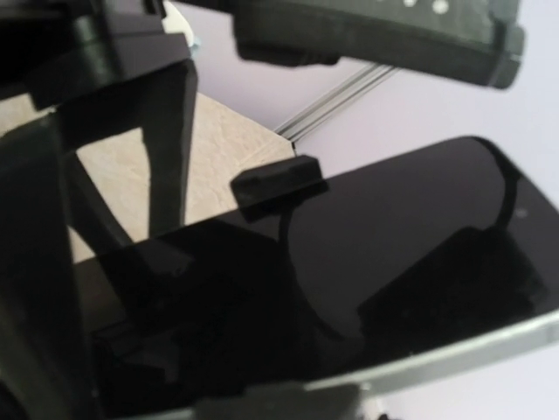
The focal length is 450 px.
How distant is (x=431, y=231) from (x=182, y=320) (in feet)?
0.195

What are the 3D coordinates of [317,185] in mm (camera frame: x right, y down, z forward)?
(12, -7, 123)

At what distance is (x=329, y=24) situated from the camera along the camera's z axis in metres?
0.067

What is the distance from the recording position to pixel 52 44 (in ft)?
0.259

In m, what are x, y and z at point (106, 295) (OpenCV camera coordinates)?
(-0.046, 0.023, 0.116)

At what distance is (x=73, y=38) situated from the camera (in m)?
0.079

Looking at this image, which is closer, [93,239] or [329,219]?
[329,219]

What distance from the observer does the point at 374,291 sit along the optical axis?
8.8 cm

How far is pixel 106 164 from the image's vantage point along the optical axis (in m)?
0.454

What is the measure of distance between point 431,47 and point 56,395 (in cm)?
8.2

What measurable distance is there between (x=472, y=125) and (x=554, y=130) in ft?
0.427

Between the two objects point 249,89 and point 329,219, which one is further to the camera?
point 249,89

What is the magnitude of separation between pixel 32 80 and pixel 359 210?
0.258ft

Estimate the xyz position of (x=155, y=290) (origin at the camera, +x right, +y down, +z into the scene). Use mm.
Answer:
(-31, 20, 112)

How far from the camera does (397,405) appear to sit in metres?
0.661

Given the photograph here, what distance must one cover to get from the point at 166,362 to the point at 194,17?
1.998 feet

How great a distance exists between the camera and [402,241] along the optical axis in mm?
95

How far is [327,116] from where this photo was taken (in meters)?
0.867

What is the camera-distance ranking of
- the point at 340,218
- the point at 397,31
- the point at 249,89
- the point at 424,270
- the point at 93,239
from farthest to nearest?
the point at 249,89, the point at 93,239, the point at 340,218, the point at 424,270, the point at 397,31

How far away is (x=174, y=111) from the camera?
13.3 cm

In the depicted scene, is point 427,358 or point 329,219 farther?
point 329,219

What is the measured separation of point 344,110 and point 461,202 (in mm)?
785

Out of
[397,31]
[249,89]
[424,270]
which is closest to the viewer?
[397,31]
